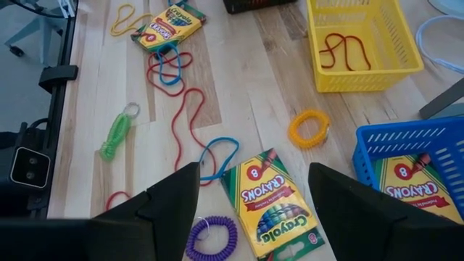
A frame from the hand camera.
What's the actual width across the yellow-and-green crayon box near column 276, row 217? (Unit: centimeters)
About 7.1 cm.
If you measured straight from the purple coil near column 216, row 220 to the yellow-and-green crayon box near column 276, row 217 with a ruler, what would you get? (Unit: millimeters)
Somewhere around 65 mm.
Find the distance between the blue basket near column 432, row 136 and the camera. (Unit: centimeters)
It's roughly 24.4 cm from the lens.
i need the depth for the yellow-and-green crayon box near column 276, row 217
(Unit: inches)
It's 9.8 in away.
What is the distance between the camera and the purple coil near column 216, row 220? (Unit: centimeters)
Close to 25.6 cm.
